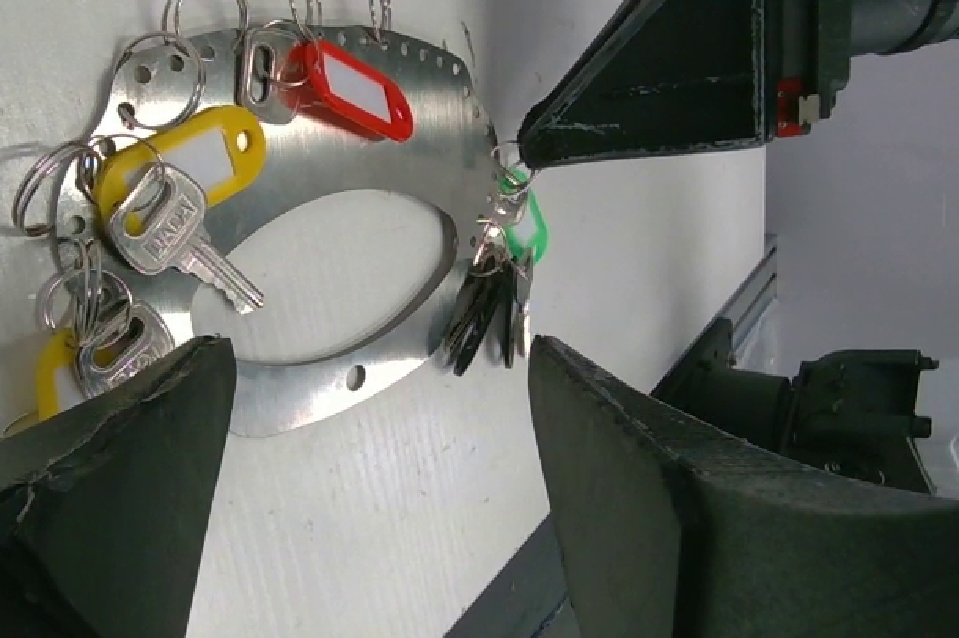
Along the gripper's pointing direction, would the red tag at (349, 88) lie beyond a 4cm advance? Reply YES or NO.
YES

